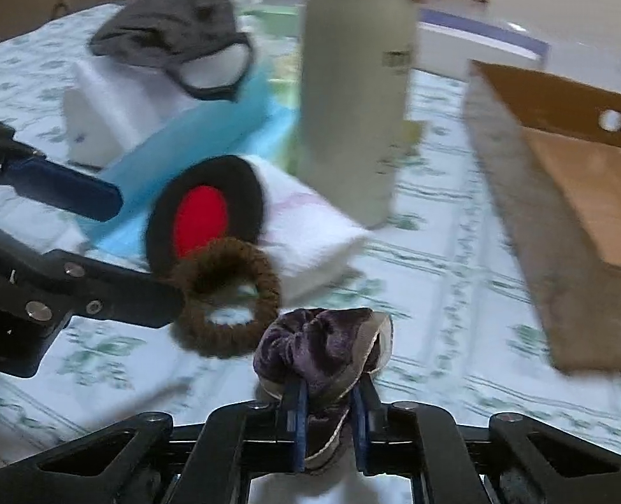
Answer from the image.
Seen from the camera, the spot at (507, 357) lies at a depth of 21 cm.
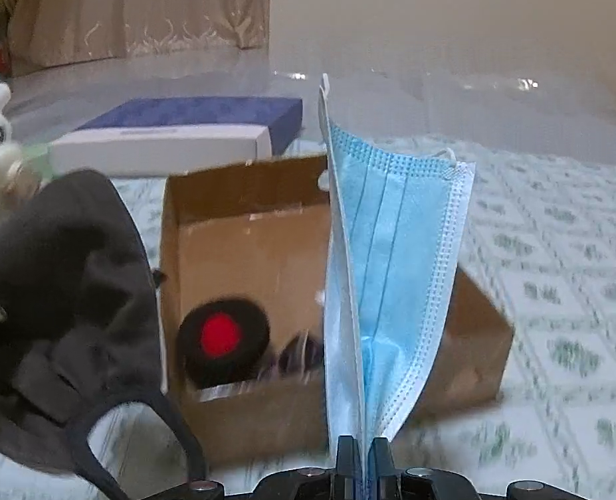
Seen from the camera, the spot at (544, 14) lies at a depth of 128 cm.
